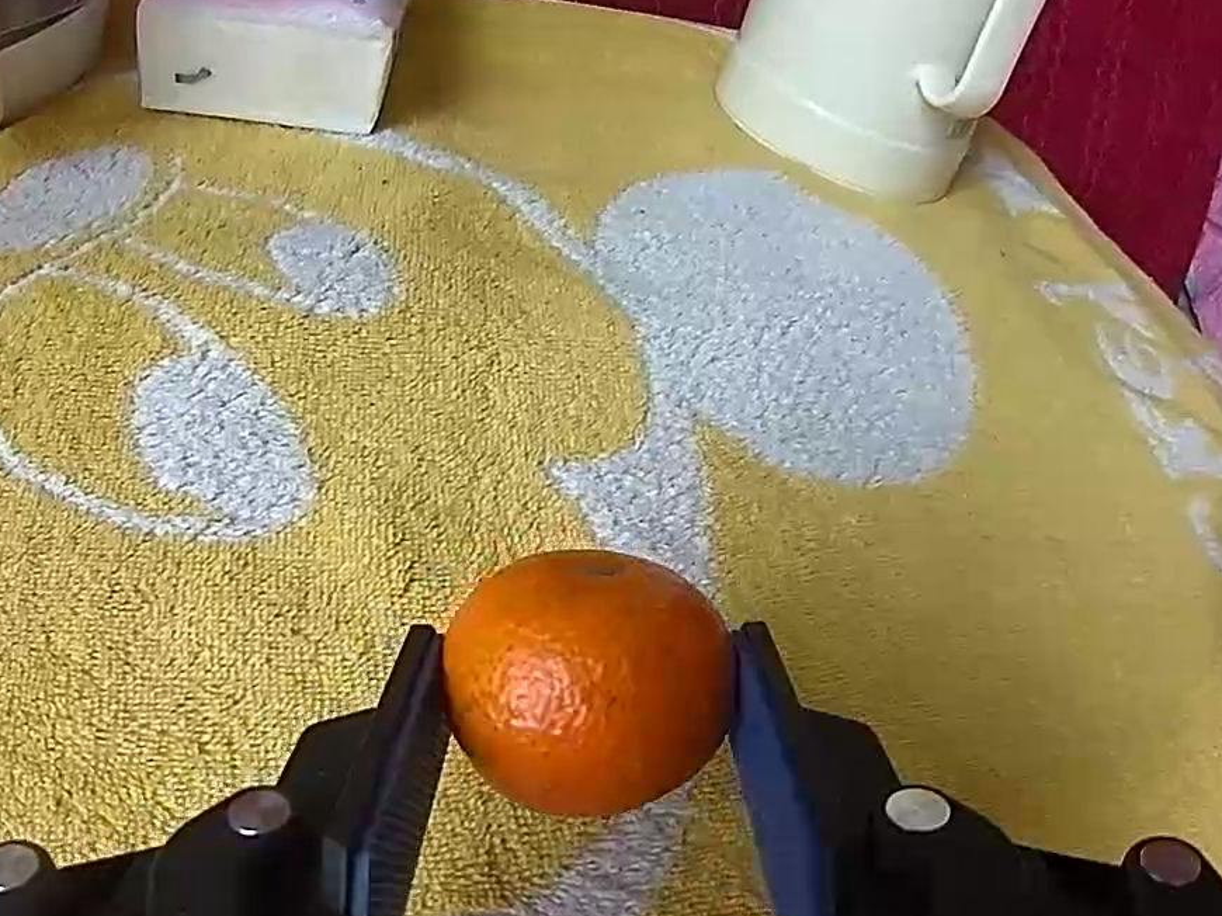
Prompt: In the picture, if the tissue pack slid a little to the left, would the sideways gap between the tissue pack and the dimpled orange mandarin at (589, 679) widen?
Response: yes

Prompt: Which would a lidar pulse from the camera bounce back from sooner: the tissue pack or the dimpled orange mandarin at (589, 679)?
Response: the dimpled orange mandarin

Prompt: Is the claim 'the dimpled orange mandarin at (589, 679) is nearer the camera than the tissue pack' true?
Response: yes

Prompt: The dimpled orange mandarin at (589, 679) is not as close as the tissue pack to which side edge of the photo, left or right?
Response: left

